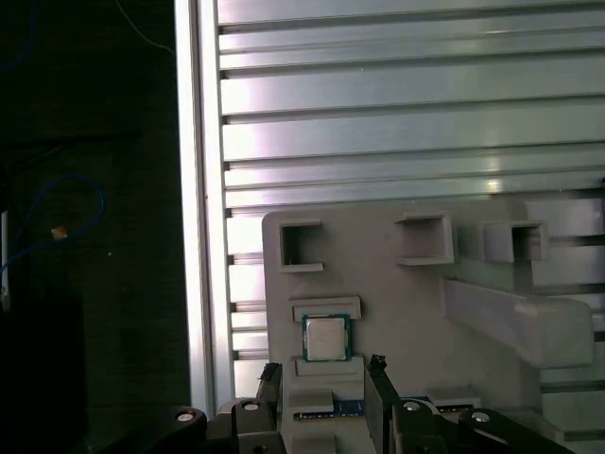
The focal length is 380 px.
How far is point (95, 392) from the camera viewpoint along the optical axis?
1.19 meters

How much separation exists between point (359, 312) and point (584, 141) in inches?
9.43

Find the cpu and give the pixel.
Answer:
(325, 338)

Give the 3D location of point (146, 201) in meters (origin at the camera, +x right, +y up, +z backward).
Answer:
(-0.496, 0.097, -1.202)

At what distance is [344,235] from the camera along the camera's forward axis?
12.23 inches

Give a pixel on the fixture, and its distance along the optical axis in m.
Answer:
[397,303], 0.306 m

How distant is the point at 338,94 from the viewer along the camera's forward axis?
0.32 meters

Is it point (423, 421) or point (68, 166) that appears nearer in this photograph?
point (423, 421)

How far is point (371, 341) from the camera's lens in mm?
306

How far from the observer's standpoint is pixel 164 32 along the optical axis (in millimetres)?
1213

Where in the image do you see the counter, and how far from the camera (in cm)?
[378, 124], 31.9 cm

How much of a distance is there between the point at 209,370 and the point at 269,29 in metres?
0.30

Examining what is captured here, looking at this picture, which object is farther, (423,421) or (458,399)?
(458,399)

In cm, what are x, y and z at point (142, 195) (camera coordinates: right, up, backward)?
(-51.2, 11.9, -120.4)

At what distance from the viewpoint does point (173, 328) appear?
118.7 cm

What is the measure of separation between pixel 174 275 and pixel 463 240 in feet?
3.43

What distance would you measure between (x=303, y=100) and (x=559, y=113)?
217mm

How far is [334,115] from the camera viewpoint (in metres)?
0.32

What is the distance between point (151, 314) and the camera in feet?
3.90

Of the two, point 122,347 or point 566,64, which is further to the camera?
point 122,347
